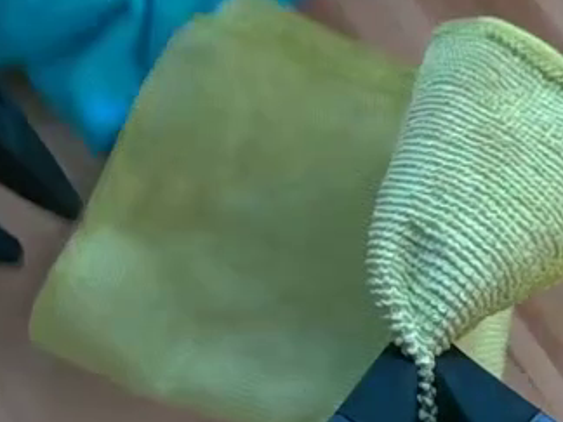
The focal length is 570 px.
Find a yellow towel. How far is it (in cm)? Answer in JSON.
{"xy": [205, 303], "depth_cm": 20.2}
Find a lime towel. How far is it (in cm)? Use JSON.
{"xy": [529, 167], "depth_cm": 10.9}
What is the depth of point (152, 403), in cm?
21.2
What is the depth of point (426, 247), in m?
0.10
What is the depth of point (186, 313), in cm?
20.0
